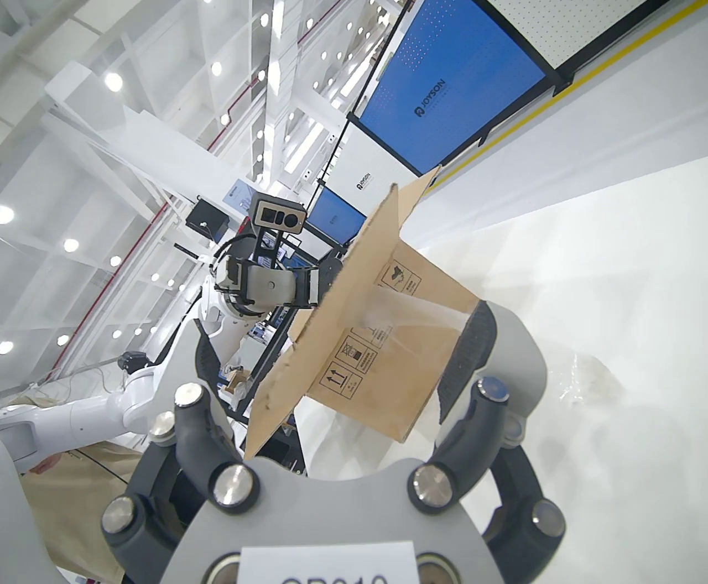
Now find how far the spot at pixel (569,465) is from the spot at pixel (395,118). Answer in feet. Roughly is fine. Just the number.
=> 9
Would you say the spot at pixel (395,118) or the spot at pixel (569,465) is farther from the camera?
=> spot at pixel (395,118)
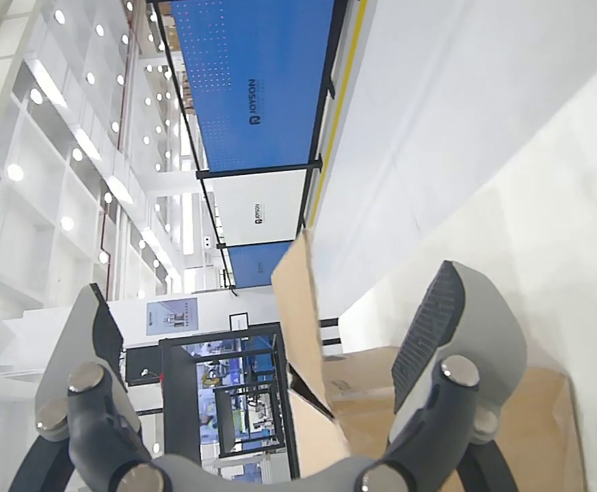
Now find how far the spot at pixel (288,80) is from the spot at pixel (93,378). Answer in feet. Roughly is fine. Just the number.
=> 8
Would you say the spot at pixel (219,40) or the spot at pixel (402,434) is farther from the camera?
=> spot at pixel (219,40)
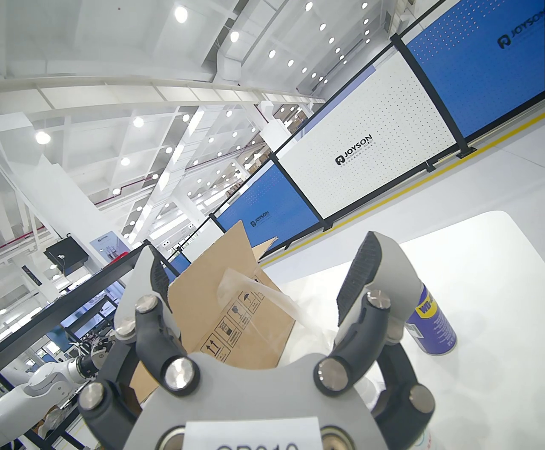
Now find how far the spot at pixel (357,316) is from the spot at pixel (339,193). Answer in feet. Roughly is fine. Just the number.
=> 8
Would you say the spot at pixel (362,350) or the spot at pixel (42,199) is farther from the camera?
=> spot at pixel (42,199)
